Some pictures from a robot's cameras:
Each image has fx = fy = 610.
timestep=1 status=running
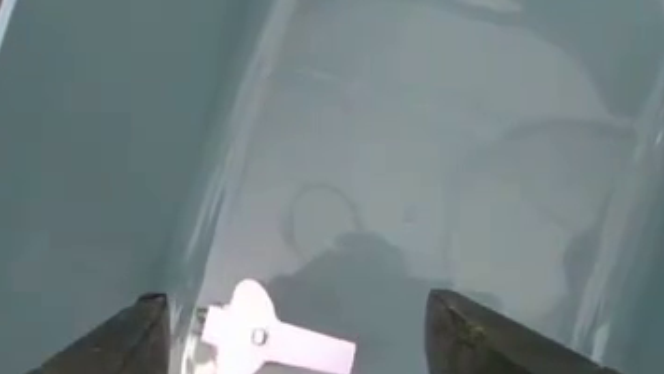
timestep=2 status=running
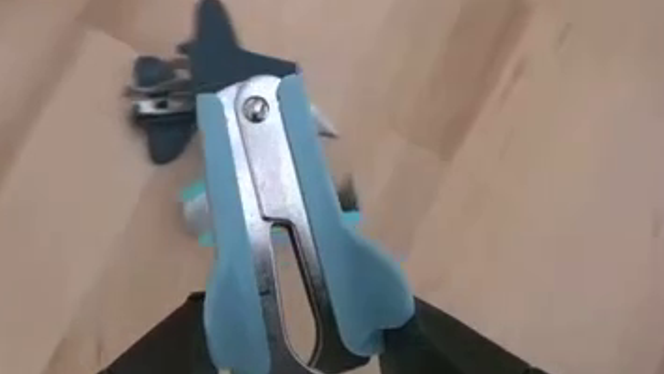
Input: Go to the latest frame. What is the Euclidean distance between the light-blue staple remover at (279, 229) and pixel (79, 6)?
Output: approximately 136 mm
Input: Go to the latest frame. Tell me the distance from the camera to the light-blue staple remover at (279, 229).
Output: approximately 109 mm
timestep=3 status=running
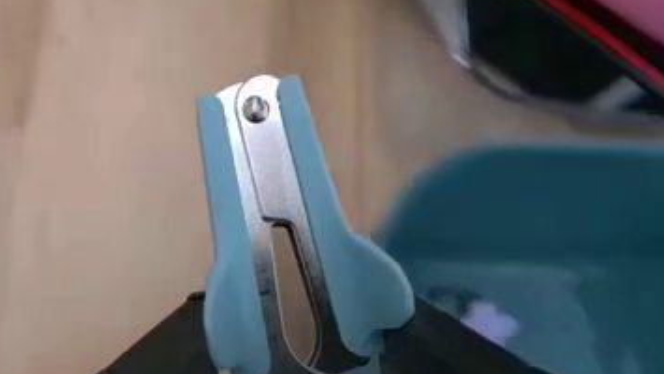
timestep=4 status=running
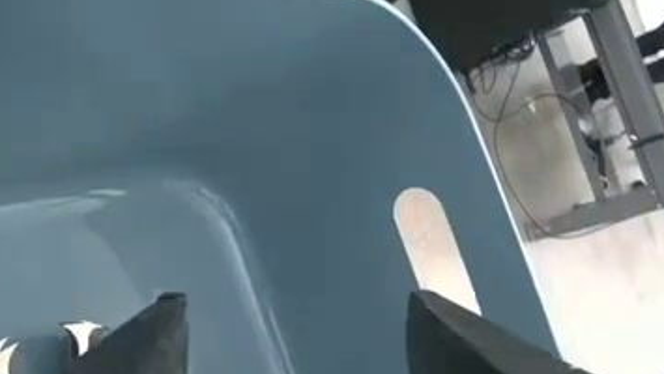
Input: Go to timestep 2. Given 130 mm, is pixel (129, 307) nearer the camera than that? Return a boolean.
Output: false
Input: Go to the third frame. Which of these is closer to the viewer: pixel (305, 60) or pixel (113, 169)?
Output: pixel (113, 169)
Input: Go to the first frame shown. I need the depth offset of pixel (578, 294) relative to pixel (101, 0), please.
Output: approximately 75 mm
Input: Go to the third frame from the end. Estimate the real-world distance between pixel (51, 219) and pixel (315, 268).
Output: approximately 122 mm
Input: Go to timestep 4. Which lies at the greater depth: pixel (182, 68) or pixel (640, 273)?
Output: pixel (640, 273)
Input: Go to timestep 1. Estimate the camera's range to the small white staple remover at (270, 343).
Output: approximately 193 mm
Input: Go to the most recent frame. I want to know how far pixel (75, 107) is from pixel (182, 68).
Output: approximately 34 mm
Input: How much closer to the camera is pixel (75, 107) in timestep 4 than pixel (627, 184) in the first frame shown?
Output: 49 mm
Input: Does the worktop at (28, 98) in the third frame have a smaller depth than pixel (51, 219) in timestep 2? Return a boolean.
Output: false
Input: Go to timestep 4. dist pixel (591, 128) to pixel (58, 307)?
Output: approximately 2768 mm
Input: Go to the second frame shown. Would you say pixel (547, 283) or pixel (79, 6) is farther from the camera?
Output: pixel (547, 283)
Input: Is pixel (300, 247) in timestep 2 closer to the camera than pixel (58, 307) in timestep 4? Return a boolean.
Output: true
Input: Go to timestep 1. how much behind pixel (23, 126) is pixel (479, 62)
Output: approximately 105 mm
